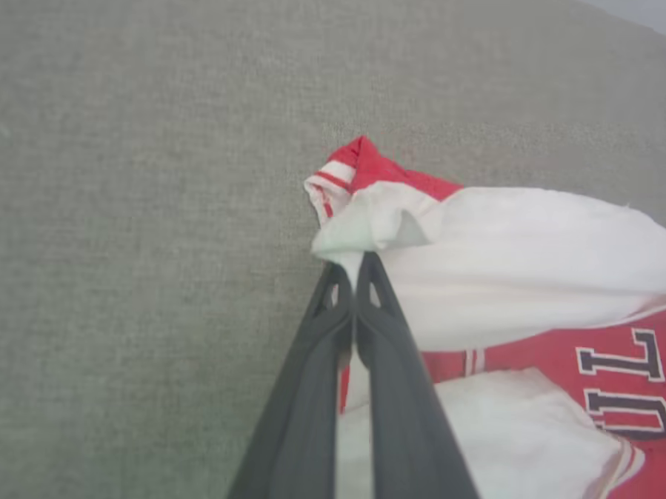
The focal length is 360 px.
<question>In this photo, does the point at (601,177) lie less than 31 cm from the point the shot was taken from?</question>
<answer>yep</answer>
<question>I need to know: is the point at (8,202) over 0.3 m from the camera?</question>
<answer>nope</answer>
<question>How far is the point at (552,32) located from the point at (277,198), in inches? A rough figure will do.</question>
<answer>Roughly 11 in in a straight line.</answer>
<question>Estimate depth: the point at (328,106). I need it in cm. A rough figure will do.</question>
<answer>Estimated at 20 cm.</answer>
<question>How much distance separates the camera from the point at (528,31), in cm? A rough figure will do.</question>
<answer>About 27 cm from the camera.</answer>
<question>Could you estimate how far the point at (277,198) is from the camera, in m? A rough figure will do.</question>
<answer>That's 0.17 m.</answer>
